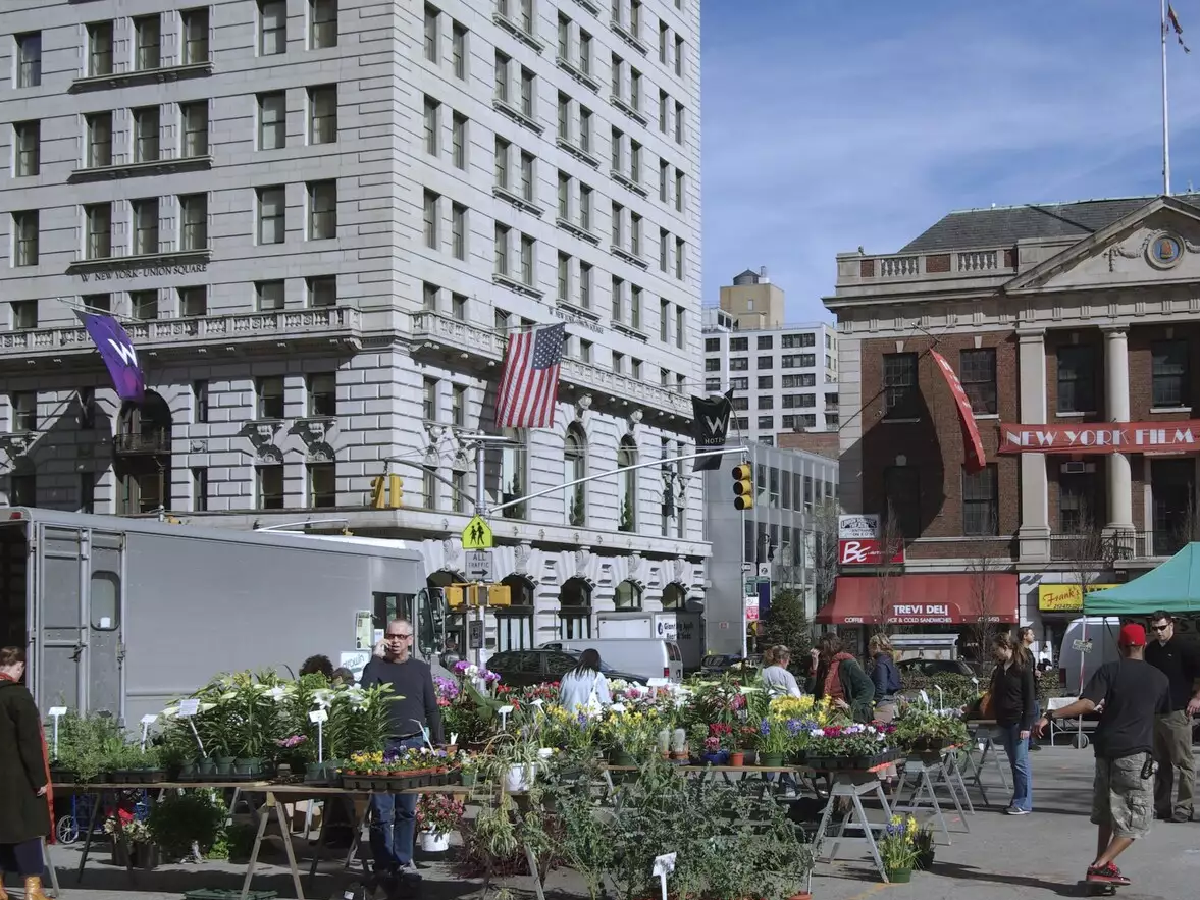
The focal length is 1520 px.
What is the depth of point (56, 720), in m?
12.062
